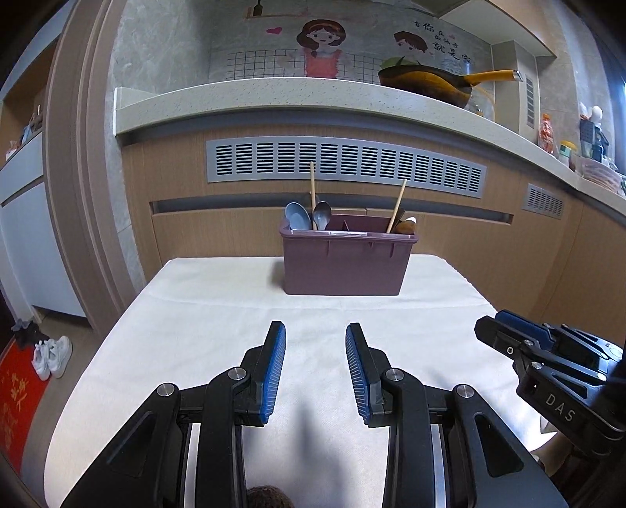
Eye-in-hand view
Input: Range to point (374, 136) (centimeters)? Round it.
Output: It's about 38 centimeters away.
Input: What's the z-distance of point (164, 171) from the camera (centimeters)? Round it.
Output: 37 centimeters from the camera.
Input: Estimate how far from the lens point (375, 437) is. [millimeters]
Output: The camera is 164 millimeters from point (375, 437).
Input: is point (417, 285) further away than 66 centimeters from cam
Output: No.
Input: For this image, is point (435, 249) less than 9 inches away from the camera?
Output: No.
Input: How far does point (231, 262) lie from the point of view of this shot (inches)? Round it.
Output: Around 17 inches.
